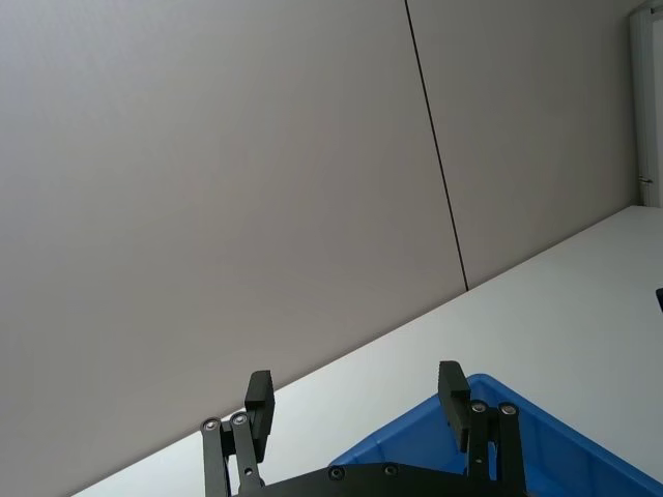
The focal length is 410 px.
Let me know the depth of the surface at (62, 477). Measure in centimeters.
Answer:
roughly 48.1 cm
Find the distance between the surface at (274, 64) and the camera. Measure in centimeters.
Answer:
roughly 50.7 cm
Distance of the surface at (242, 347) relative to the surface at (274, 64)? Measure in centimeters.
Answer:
roughly 36.7 cm
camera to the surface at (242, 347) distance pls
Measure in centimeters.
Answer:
roughly 54.6 cm
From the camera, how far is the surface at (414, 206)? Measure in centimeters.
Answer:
roughly 62.0 cm
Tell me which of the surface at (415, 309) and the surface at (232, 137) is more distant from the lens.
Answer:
the surface at (415, 309)
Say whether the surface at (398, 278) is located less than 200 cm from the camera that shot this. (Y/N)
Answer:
Y
